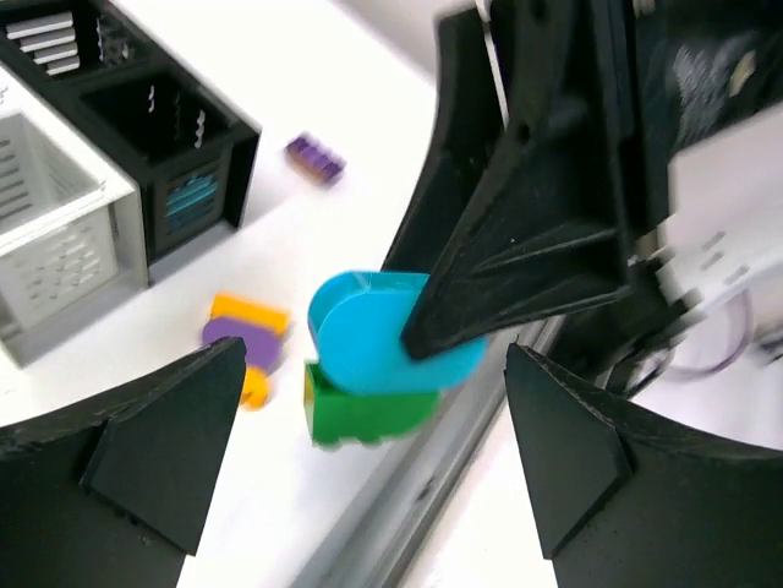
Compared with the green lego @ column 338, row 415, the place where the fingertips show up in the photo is higher.
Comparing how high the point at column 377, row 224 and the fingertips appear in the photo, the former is higher.
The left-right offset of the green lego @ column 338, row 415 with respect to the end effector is 0.5 in left.
